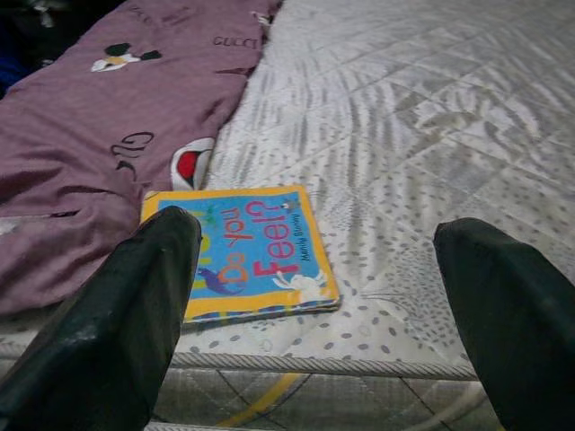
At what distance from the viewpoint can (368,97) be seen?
630 millimetres

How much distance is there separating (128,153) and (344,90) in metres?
0.382

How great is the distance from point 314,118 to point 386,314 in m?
0.352

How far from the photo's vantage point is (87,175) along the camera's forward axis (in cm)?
39.1

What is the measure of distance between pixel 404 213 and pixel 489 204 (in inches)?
4.07

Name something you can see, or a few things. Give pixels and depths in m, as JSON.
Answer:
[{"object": "book", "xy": [247, 251], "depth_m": 0.374}]

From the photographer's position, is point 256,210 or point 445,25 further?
point 445,25

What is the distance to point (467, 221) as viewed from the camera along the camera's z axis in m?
0.094

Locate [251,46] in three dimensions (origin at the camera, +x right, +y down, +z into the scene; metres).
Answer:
(-0.080, -0.351, 0.773)

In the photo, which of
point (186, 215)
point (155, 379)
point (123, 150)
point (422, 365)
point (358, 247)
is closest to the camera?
point (155, 379)

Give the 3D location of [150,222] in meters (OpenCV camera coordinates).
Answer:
(-0.033, 0.003, 0.086)

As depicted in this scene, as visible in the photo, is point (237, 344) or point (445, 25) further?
point (445, 25)

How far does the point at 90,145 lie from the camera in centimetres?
49.4

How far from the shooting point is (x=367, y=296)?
0.345 metres

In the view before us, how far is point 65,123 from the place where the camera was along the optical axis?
1.756 ft

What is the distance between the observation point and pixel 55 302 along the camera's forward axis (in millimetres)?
319

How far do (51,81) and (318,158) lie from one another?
53.2 cm

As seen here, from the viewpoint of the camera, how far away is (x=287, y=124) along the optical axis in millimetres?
572
